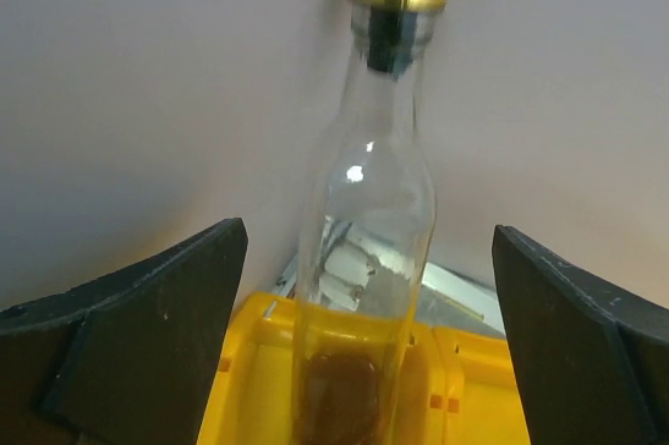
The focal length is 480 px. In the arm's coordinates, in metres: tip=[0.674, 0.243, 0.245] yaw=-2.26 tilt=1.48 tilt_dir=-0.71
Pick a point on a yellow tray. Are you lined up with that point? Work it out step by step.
Yellow tray: at (458, 415)
Going straight down, the gripper lands at: (320, 360)
Gap right in the image ≈ 0.072 m
Gap up in the image ≈ -0.033 m
Image right, in the arm's axes = (cos(yaw), sin(yaw)) = (cos(-2.26), sin(-2.26)) = (-0.636, -0.772)
Image up, in the arm's axes = (-sin(yaw), cos(yaw)) = (0.772, -0.636)
Move = gap right × image right + gap up × image up = 0.072 × (-0.636, -0.772) + (-0.033) × (0.772, -0.636) = (-0.071, -0.035) m
New position = tip + move = (0.674, 0.243) + (-0.071, -0.035) = (0.603, 0.208) m
Distance to move = √((-0.071)² + (-0.035)²) = 0.079 m
Lined up (within 0.02 m)? 0.079 ≥ 0.02, so no
